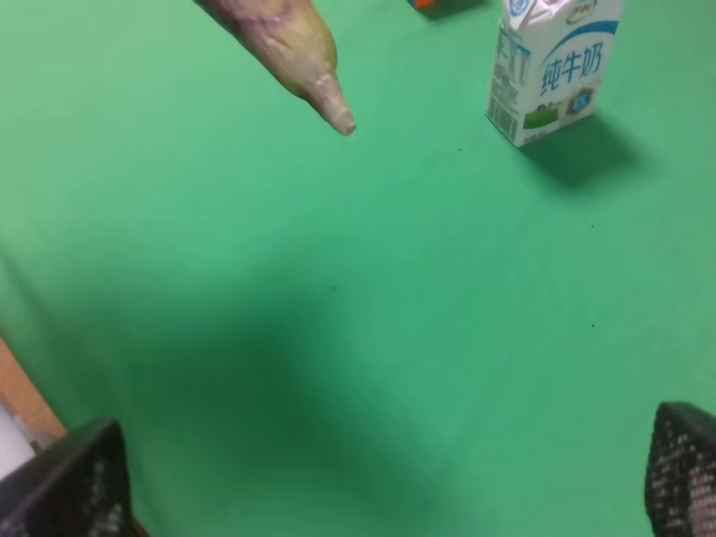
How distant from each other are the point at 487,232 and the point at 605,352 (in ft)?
0.34

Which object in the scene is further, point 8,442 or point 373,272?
point 373,272

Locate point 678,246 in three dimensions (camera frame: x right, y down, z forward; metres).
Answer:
(0.199, -0.015, 0.429)

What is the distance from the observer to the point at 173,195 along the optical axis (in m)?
0.47

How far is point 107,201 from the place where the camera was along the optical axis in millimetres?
468

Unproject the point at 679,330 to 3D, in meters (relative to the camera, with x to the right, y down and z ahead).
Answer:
(0.184, 0.035, 0.396)

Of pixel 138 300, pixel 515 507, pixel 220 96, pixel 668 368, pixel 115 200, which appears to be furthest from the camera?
pixel 220 96

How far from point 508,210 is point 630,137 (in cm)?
11.1

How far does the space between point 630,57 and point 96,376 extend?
0.44m

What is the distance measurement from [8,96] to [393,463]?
40.6 centimetres

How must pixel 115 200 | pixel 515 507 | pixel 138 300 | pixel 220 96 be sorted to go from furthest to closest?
1. pixel 220 96
2. pixel 115 200
3. pixel 138 300
4. pixel 515 507

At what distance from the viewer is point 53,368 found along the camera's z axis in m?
0.40

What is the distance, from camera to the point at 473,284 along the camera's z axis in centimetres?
42.0

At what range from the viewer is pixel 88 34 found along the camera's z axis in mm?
566

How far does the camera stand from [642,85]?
0.51m

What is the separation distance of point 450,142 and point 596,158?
0.330 ft

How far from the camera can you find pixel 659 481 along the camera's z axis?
0.12 metres

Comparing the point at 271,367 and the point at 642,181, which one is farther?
the point at 642,181

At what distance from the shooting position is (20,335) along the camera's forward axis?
1.357ft

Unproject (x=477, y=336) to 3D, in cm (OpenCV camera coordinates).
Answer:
(6.9, 3.9, 40.0)

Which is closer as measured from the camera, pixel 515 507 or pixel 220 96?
pixel 515 507

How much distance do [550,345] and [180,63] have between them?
358 mm

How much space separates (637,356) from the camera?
1.275 ft
